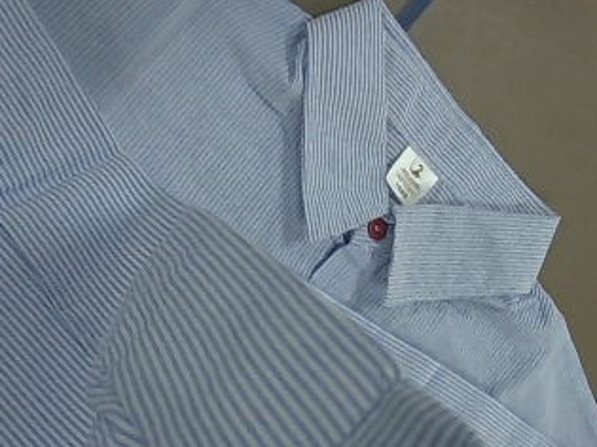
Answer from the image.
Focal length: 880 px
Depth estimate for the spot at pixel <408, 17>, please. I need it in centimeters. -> 45.7 centimeters
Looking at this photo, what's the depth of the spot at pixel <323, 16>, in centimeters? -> 43.3 centimeters
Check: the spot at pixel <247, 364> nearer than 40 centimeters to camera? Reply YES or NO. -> YES
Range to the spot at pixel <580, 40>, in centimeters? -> 50.4 centimeters
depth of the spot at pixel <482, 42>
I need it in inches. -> 18.8 inches
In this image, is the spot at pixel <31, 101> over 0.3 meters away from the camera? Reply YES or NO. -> YES
